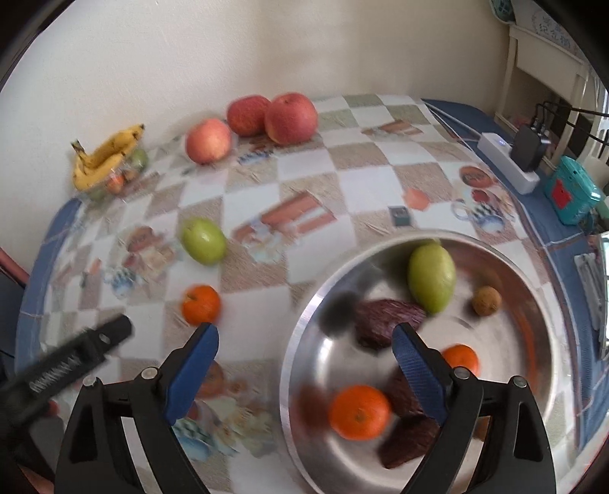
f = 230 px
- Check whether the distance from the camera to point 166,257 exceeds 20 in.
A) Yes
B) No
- B)
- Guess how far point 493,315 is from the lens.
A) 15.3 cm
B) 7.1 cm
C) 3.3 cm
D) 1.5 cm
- A)
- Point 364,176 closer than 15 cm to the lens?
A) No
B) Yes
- A)
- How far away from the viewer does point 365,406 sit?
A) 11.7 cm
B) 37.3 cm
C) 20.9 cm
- A)
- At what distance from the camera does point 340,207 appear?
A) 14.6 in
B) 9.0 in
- B)
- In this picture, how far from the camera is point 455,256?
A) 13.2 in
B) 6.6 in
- B)
